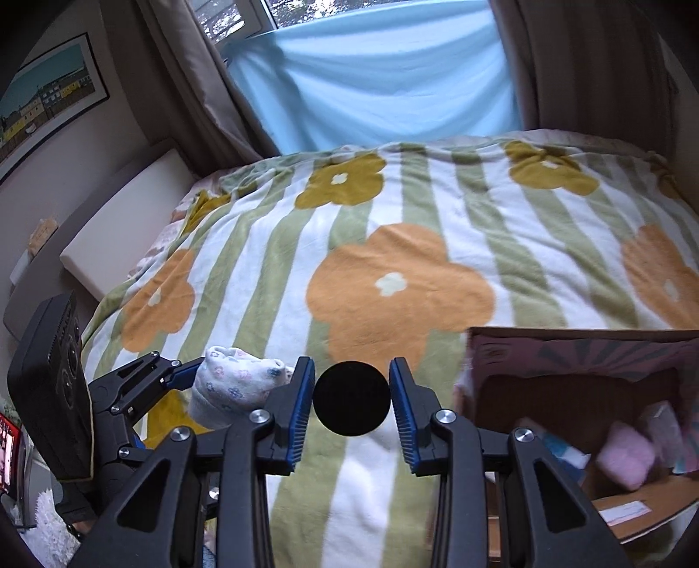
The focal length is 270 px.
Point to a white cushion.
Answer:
(122,227)

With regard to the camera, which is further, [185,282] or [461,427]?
[185,282]

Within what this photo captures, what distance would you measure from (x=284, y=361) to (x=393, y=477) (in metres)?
0.21

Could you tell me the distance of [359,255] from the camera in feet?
1.46

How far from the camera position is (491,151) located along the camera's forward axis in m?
0.56

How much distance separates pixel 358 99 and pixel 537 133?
26.63 inches

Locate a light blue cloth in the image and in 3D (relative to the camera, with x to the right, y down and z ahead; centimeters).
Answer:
(384, 79), at (13.1, -82.5, 75.7)

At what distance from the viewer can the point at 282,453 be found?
0.07 meters

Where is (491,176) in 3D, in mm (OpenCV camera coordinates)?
(329, -285, 516)

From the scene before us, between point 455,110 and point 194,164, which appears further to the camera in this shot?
point 194,164

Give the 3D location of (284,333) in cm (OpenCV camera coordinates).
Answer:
(-9.9, 5.3, 39.6)

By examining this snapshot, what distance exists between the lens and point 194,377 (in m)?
0.17

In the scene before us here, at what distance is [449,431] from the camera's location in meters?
0.07

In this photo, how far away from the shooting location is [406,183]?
1.877 ft

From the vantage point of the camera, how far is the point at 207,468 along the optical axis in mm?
61

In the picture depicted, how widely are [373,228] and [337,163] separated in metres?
0.39

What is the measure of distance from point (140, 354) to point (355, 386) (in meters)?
0.58

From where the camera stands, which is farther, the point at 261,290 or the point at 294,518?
the point at 261,290

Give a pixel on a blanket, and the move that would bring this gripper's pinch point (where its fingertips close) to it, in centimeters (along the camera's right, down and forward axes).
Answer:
[394, 270], offset (6.6, -7.9, 27.1)

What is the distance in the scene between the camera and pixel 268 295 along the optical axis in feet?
1.49
